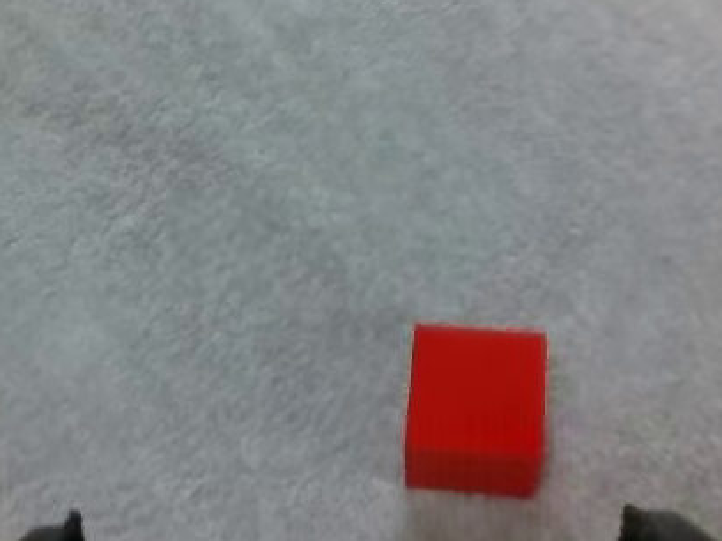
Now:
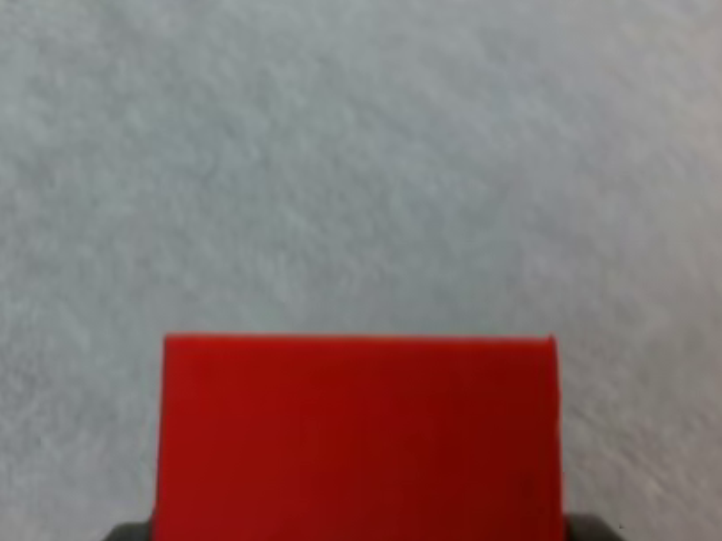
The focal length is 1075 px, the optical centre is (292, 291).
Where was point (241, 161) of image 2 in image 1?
[494, 54]
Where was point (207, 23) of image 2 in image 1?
out of view
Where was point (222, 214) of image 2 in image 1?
[469, 100]
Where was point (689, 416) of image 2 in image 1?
out of view
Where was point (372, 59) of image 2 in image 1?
out of view
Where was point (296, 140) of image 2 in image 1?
[551, 41]
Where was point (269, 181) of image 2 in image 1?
[520, 75]
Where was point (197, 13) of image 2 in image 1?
out of view
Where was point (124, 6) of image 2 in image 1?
out of view
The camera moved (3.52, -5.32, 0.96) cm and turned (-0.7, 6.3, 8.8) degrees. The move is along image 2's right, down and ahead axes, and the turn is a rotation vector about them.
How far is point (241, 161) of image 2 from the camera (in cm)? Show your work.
In image 1: (494, 54)
Lens distortion: small
With the camera's turn undone = (494, 54) rotated by (0.7, -6.3, -8.8) degrees = (335, 24)
Parallax in y = 24 - 161 = -137 px
Pixels from centre = 24 - 291 = -267 px
Depth = (focal length * move down - pixels from centre * move ahead) / parallax = (1075 * (-5.32) - (-267) * 0.96) / (-137) = (-5719 - (-256.32)) / (-137) = -5462.68 / (-137) = 39.9 cm
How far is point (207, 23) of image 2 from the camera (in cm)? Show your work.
In image 1: out of view, so can't triangulate
Depth ≈ 42.8 cm
